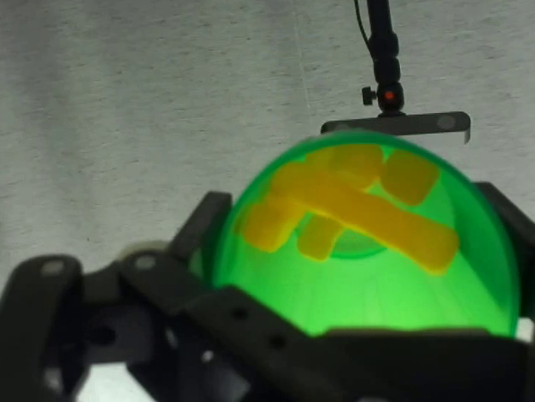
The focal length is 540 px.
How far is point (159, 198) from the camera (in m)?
1.343
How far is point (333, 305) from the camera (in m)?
0.178
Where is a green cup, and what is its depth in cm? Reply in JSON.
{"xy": [352, 299], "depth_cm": 18.0}
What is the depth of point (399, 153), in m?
0.163
